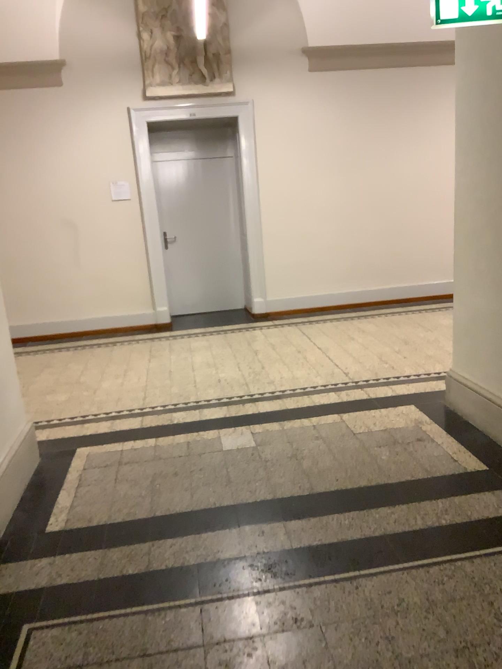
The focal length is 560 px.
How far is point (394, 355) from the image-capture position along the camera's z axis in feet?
16.0

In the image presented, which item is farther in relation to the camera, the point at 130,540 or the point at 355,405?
the point at 355,405

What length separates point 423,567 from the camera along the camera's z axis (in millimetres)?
2176

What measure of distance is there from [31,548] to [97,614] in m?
0.59

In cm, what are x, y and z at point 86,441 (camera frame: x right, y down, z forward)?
(-105, 73, 357)

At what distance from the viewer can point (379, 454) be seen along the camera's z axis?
311 centimetres

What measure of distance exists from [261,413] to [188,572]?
170cm

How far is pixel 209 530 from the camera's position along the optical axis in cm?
252

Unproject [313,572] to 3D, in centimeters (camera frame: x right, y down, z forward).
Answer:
(25, 97, 219)

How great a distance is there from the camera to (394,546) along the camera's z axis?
7.58ft

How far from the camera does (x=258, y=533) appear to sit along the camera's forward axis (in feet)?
8.10

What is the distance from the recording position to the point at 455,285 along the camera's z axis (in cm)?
345

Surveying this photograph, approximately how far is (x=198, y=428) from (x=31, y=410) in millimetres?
1409

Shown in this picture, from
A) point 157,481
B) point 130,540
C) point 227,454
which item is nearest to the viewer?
point 130,540

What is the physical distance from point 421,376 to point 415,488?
1.68 meters

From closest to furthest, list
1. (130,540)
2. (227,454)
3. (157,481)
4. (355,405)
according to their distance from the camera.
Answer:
(130,540) → (157,481) → (227,454) → (355,405)

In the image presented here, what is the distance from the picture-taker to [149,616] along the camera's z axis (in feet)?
6.63

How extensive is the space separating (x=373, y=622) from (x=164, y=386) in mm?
2886

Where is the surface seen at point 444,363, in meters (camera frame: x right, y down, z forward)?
(1.62, 0.30, 4.62)

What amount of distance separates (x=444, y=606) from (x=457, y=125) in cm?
248

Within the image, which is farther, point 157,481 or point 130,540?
point 157,481

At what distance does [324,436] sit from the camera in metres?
3.40
